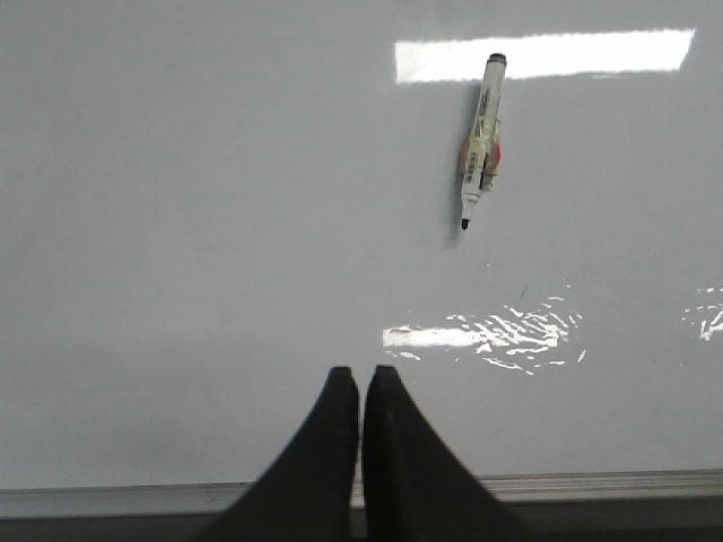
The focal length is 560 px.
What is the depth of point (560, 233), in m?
0.419
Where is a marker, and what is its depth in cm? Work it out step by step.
Location: (480, 149)
Opposite edges: (466, 140), (498, 142)
Size in pixels = √((498 - 466)² + (142 - 140)²) = 32 px
True size ≈ 2.4 cm
Distance = focal length × true size / size in pixels = 560 × 2.4 / 32 = 42.0 cm
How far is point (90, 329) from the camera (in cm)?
39.5
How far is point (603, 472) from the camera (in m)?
0.390
